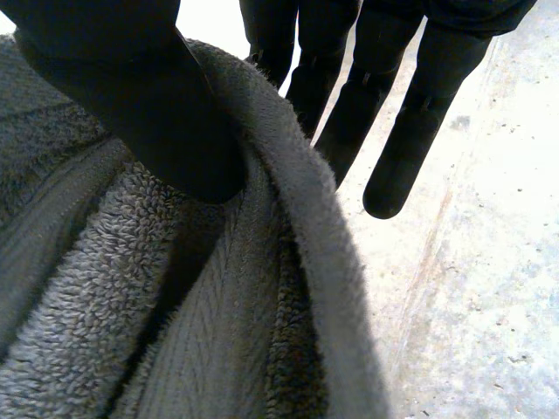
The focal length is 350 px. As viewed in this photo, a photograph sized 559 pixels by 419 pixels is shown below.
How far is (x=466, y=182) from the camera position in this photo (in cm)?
66.5

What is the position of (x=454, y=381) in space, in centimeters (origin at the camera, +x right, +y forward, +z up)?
(27.8, 53.2, -27.3)

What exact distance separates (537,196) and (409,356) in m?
0.361

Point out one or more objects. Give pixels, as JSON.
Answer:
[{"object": "towel", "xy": [132, 305]}]

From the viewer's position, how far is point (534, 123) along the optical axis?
0.661 metres

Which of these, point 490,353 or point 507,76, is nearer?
point 490,353

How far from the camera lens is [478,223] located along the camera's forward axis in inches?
24.56

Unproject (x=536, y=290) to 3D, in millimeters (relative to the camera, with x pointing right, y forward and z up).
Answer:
(413, 541, -133)

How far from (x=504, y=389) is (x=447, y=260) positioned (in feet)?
0.686

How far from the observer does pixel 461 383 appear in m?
0.528

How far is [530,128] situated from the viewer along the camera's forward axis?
2.164 feet

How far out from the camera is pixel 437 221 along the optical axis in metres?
0.656

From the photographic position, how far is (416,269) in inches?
24.91

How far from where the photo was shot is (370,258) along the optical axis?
0.678m

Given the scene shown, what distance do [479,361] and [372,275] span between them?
0.706ft

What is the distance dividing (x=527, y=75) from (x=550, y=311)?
1.590 feet
